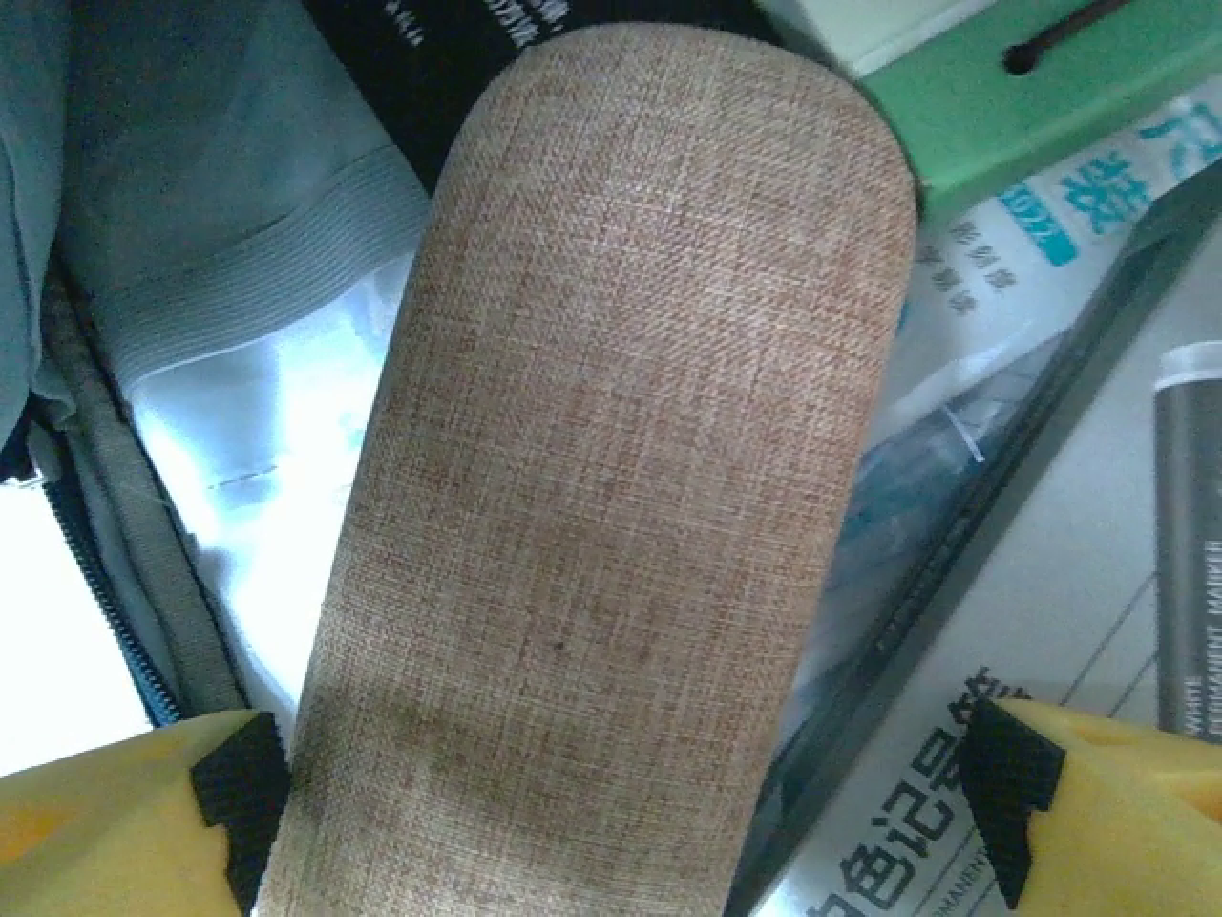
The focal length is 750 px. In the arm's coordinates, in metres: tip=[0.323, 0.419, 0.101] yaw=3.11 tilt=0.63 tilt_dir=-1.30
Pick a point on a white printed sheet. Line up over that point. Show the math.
White printed sheet: at (1070, 631)
Going straight down, the gripper lands at: (626, 742)
Offset right in the image ≈ 0.055 m
Offset up in the image ≈ 0.012 m
Image right, in the arm's axes = (cos(yaw), sin(yaw)) = (cos(3.11), sin(3.11)) = (-1.000, 0.032)
Image up, in the arm's axes = (-sin(yaw), cos(yaw)) = (-0.032, -1.000)
Move = offset right · image right + offset up · image up = 0.055 · (-1.000, 0.032) + 0.012 · (-0.032, -1.000) = (-0.055, -0.010) m
Goal = tip + move = (0.323, 0.419) + (-0.055, -0.010) = (0.268, 0.409) m
Length of the move = √((-0.055)² + (-0.010)²) = 0.056 m
Lined up already (within 0.02 m)? 0.056 ≥ 0.02, so no
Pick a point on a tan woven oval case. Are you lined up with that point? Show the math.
Tan woven oval case: at (611, 440)
Going straight down, the gripper lands at: (626, 742)
Offset right in the image ≈ 0.002 m
Offset up in the image ≈ 0.036 m
Image right, in the arm's axes = (cos(yaw), sin(yaw)) = (cos(3.11), sin(3.11)) = (-1.000, 0.032)
Image up, in the arm's axes = (-sin(yaw), cos(yaw)) = (-0.032, -1.000)
Move = offset right · image right + offset up · image up = 0.002 · (-1.000, 0.032) + 0.036 · (-0.032, -1.000) = (-0.003, -0.036) m
Goal = tip + move = (0.323, 0.419) + (-0.003, -0.036) = (0.320, 0.383) m
Length of the move = √((-0.003)² + (-0.036)²) = 0.036 m
Lined up (within 0.02 m)? 0.036 ≥ 0.02, so no
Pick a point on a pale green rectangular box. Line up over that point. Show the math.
Pale green rectangular box: at (1032, 115)
Going straight down, the gripper lands at: (626, 742)
Offset right in the image ≈ 0.056 m
Offset up in the image ≈ 0.080 m
Image right, in the arm's axes = (cos(yaw), sin(yaw)) = (cos(3.11), sin(3.11)) = (-1.000, 0.032)
Image up, in the arm's axes = (-sin(yaw), cos(yaw)) = (-0.032, -1.000)
Move = offset right · image right + offset up · image up = 0.056 · (-1.000, 0.032) + 0.080 · (-0.032, -1.000) = (-0.059, -0.078) m
Goal = tip + move = (0.323, 0.419) + (-0.059, -0.078) = (0.264, 0.341) m
Length of the move = √((-0.059)² + (-0.078)²) = 0.098 m
Lined up already (within 0.02 m)? 0.098 ≥ 0.02, so no
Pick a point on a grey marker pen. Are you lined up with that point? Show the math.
Grey marker pen: at (1194, 554)
Going straight down, the gripper lands at: (626, 742)
Offset right in the image ≈ 0.068 m
Offset up in the image ≈ 0.021 m
Image right, in the arm's axes = (cos(yaw), sin(yaw)) = (cos(3.11), sin(3.11)) = (-1.000, 0.032)
Image up, in the arm's axes = (-sin(yaw), cos(yaw)) = (-0.032, -1.000)
Move = offset right · image right + offset up · image up = 0.068 · (-1.000, 0.032) + 0.021 · (-0.032, -1.000) = (-0.069, -0.019) m
Goal = tip + move = (0.323, 0.419) + (-0.069, -0.019) = (0.254, 0.400) m
Length of the move = √((-0.069)² + (-0.019)²) = 0.072 m
Lined up (within 0.02 m)? 0.072 ≥ 0.02, so no
